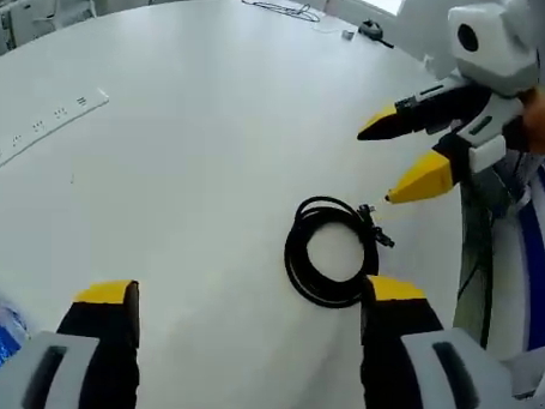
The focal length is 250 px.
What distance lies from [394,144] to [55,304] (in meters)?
0.525

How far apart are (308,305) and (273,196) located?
0.122 meters

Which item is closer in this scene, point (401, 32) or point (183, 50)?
point (183, 50)

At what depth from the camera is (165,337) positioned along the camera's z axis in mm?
165

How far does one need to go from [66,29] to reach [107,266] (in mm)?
842

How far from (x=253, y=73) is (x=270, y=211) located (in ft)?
1.041

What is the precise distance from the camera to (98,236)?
0.193 metres

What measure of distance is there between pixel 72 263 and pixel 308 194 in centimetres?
25.8

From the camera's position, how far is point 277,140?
0.334 metres

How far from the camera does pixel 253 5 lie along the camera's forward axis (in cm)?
93.8

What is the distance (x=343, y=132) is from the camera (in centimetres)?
38.9

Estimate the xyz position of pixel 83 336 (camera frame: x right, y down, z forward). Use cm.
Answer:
(-6.1, 4.8, 5.9)

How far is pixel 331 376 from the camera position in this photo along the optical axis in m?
0.177

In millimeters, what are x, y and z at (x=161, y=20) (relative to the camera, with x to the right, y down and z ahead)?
(-337, -556, 568)

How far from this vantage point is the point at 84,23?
1.633 feet

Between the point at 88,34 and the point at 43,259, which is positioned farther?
the point at 88,34

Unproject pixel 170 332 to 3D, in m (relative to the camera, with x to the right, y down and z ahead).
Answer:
(-0.076, 0.104, 0.169)

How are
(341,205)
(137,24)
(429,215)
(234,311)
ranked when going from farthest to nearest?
1. (137,24)
2. (429,215)
3. (341,205)
4. (234,311)

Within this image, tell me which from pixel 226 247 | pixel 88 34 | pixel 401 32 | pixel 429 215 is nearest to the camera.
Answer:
pixel 226 247

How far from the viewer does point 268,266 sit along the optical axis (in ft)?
0.743

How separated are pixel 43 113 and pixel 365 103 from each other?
613 millimetres

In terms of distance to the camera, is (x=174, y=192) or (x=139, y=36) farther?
(x=139, y=36)

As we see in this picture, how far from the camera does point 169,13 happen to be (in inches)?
24.88
